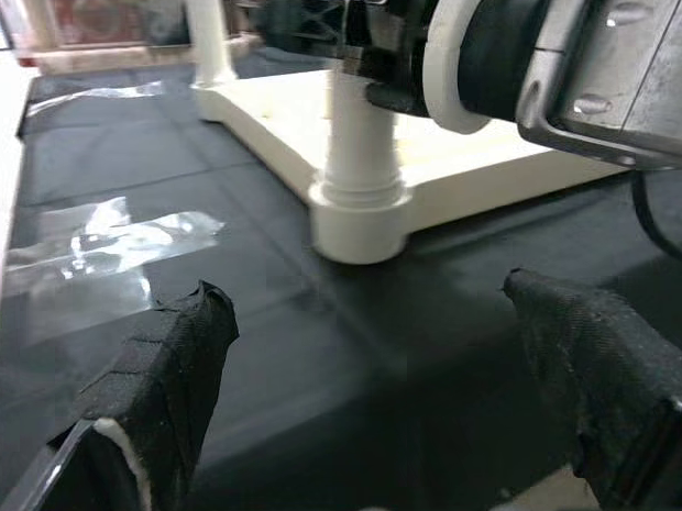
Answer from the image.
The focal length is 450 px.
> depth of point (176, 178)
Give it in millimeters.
350
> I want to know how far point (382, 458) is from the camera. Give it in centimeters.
16.3
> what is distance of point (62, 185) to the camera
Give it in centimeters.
34.1
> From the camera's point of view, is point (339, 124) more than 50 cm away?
Nope
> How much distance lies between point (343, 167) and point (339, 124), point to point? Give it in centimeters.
2.2
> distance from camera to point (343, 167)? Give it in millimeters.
229
